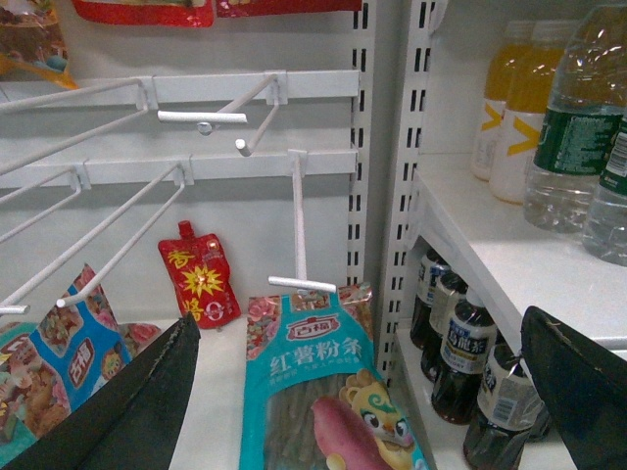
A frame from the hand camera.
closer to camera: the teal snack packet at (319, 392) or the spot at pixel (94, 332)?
spot at pixel (94, 332)
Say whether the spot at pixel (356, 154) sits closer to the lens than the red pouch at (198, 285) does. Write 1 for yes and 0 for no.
1
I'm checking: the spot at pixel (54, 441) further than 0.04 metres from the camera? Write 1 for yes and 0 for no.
1
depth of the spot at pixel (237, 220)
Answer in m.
0.573
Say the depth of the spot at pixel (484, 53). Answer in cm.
48.5
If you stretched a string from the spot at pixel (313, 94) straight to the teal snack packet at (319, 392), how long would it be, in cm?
35.3
